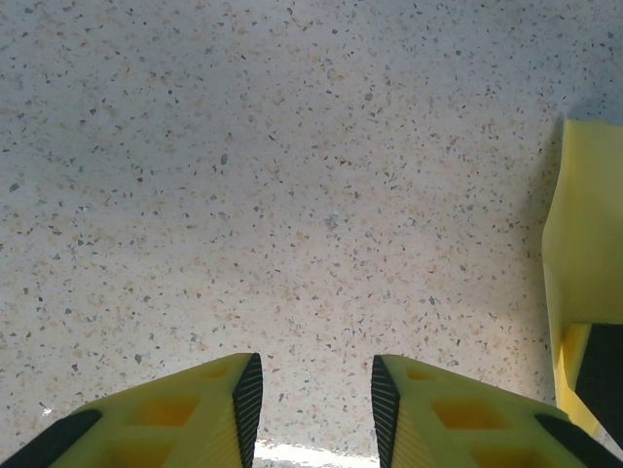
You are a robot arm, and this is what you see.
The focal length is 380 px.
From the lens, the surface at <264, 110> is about 19.5 cm away.
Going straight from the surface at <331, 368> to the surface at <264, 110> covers 13.9 cm.
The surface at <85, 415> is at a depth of 6.2 cm.
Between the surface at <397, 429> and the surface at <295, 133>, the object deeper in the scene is the surface at <295, 133>.
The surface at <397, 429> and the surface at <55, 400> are 17.6 cm apart.
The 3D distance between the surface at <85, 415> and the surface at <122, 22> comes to 18.7 cm.
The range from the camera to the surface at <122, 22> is 18.2 cm.
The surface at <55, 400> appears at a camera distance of 17.4 cm.
